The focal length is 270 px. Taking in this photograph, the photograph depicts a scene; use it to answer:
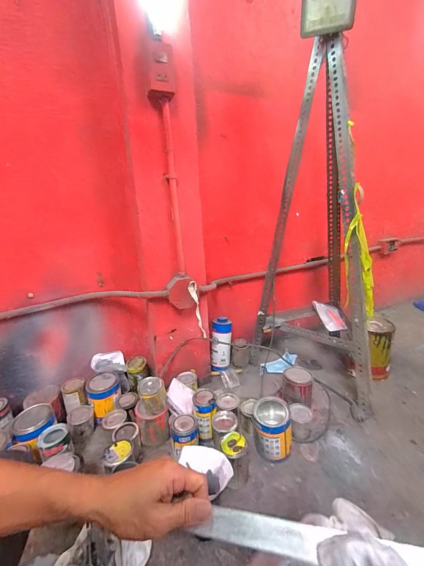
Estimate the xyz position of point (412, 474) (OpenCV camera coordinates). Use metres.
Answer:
(0.496, 0.469, 0.679)

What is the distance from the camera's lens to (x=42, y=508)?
11.62 inches

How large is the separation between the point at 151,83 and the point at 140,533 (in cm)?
88.4

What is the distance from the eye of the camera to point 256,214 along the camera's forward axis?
3.532ft

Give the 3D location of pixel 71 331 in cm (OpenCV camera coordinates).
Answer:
(-47.1, 15.7, 92.2)

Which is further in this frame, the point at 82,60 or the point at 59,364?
the point at 59,364

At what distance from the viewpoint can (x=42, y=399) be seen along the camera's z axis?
2.892ft

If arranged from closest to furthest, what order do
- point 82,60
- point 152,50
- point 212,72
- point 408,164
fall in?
point 152,50
point 82,60
point 212,72
point 408,164

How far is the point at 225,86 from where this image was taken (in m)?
0.944

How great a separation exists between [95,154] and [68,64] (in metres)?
0.239

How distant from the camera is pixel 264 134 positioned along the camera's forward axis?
99.1cm

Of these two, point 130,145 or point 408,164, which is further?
point 408,164

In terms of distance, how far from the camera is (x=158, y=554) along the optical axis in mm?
581

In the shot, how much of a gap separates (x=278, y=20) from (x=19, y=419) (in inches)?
60.50

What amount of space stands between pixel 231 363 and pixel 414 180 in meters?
1.339

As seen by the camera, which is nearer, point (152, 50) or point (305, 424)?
point (152, 50)

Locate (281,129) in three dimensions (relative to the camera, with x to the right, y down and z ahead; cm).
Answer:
(27.8, -61.5, 100.5)

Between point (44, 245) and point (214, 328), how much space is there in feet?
2.190

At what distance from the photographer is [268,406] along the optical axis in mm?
826

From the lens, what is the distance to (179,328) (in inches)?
37.03

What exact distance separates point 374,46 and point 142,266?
1333 millimetres

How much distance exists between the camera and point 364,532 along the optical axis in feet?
0.854

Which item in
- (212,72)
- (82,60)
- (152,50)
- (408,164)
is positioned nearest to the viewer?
(152,50)
